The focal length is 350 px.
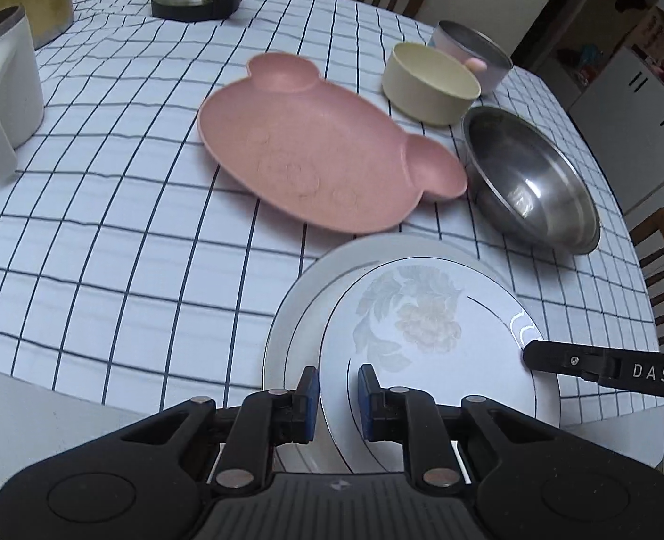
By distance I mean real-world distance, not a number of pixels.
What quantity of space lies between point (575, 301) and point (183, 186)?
38.5 cm

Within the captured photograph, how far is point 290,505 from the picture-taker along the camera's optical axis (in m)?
0.050

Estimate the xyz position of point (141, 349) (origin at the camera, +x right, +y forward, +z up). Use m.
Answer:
(-0.116, 0.188, -0.047)

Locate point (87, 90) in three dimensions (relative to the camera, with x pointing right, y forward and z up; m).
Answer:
(-0.258, 0.271, 0.193)

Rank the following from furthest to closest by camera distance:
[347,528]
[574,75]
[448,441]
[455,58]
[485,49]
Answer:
[574,75]
[485,49]
[455,58]
[448,441]
[347,528]

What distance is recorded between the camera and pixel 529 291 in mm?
291

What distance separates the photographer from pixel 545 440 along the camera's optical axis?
0.067 m

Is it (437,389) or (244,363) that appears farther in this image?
(244,363)

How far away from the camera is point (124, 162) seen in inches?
9.59

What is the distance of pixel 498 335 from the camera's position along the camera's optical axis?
0.677 ft

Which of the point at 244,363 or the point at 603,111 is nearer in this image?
the point at 244,363

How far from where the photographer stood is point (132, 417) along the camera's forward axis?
0.168 meters

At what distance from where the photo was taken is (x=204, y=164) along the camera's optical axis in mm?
261

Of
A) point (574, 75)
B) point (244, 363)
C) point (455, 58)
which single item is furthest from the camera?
point (574, 75)

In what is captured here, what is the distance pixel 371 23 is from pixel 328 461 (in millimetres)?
594

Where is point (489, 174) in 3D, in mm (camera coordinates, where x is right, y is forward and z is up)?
(171, 349, 106)

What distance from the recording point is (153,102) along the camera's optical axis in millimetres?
281

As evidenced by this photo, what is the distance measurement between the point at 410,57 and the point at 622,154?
2165 mm

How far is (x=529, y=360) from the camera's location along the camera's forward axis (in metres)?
0.199

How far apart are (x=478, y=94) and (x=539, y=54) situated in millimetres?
3021

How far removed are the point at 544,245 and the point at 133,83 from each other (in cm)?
42.2

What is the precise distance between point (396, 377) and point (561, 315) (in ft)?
0.726

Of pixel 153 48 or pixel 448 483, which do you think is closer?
pixel 448 483
